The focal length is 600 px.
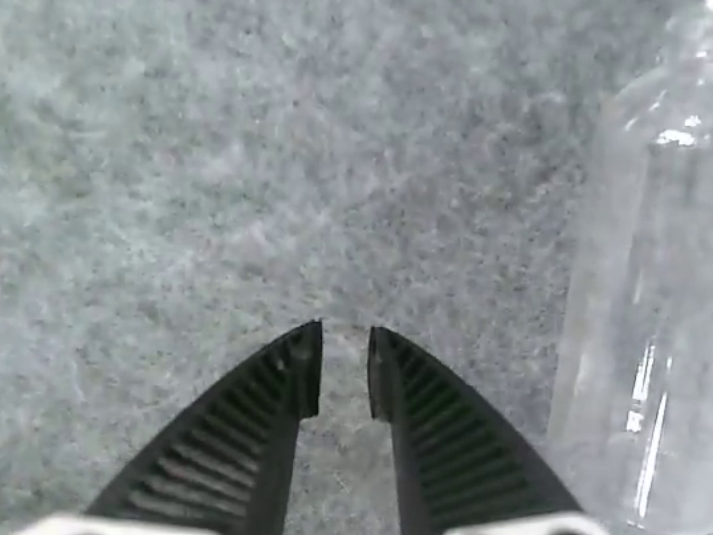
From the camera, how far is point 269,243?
14.2cm

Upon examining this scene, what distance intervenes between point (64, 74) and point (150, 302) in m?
0.05

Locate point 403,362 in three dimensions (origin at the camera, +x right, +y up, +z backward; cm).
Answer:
(0.9, -1.9, -12.0)

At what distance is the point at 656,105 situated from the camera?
0.14 m

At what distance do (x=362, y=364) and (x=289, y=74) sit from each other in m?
0.07

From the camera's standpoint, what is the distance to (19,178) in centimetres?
13.6

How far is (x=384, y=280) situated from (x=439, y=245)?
1.6cm

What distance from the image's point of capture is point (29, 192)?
0.14 metres

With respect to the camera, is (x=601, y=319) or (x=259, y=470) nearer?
(x=259, y=470)

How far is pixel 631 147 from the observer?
141 millimetres

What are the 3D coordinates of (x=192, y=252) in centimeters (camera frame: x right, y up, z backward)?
(-3.8, 0.4, -14.2)

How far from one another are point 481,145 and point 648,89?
0.04 m

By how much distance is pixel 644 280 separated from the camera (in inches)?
5.85

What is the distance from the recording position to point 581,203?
0.14 metres

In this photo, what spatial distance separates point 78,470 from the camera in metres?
0.15

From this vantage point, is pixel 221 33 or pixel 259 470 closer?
pixel 259 470

